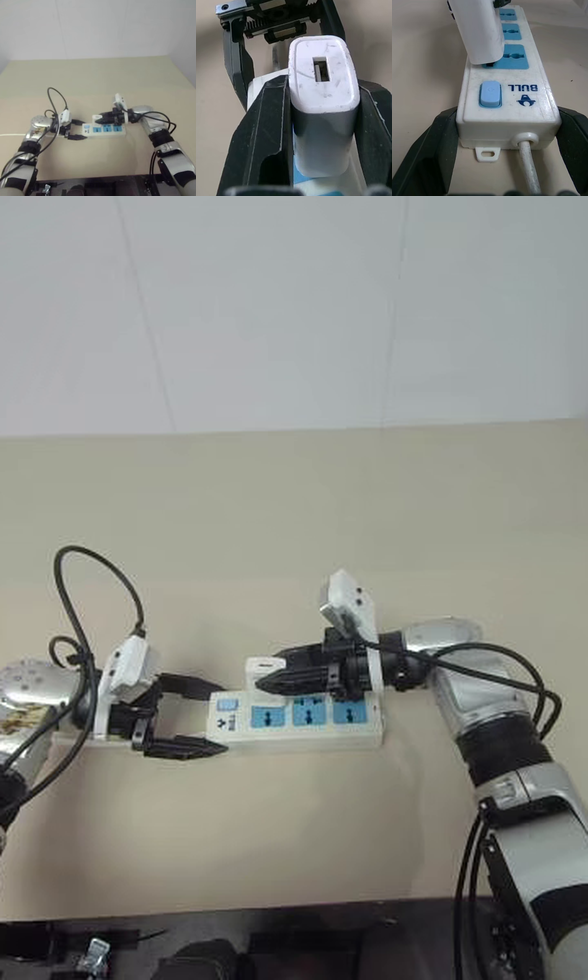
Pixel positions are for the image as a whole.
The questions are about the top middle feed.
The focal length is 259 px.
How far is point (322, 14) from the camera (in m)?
0.19
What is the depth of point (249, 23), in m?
0.20
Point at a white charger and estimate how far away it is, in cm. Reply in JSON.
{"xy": [320, 100], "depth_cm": 8.1}
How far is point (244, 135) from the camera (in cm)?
6.5
